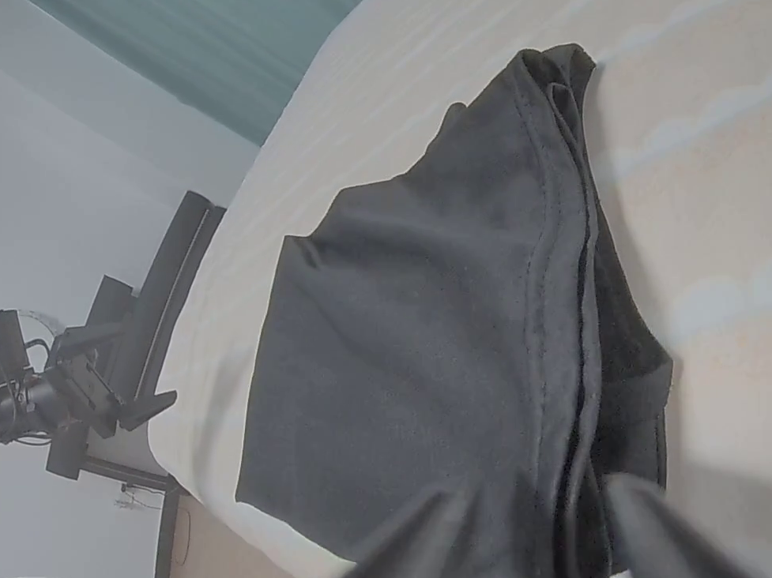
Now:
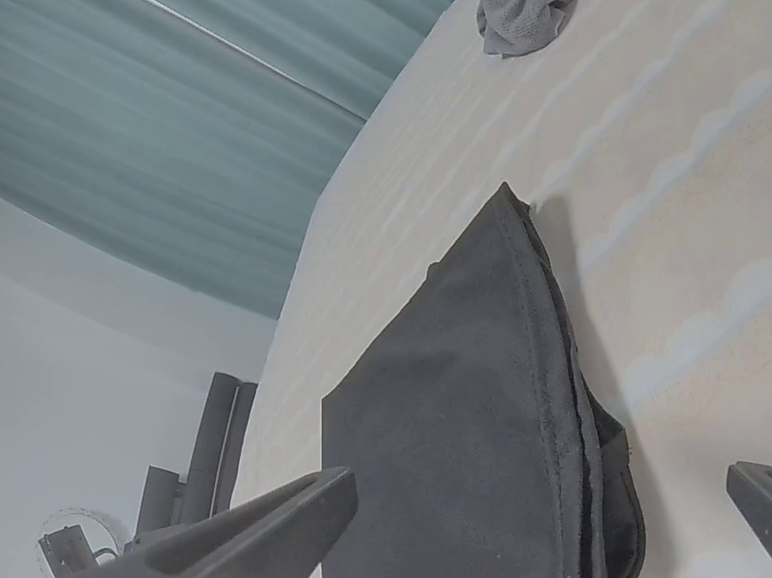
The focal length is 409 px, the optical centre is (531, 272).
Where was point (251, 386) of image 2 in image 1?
[220, 210]
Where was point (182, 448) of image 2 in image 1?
[140, 263]
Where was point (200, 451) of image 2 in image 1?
[157, 268]
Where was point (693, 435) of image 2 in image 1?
[763, 394]
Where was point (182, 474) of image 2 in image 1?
[136, 288]
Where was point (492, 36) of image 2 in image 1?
out of view
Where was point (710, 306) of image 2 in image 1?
out of view
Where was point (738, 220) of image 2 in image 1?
out of view
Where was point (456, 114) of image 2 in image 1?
out of view
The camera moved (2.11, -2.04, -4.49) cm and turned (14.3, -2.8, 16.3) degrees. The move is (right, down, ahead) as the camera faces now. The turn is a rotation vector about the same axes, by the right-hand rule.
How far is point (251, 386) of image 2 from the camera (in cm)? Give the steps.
Same point in image 1: (220, 210)
Lens distortion: too large to triangulate
Depth by eye ≈ 210.0 cm
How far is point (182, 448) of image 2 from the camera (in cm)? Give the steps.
Same point in image 1: (140, 263)
Lens distortion: too large to triangulate
Depth by eye ≈ 173.9 cm
